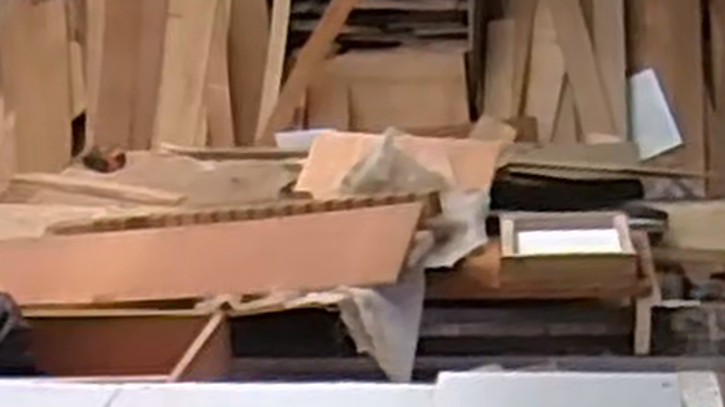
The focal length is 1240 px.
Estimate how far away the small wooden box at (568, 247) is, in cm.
176.6
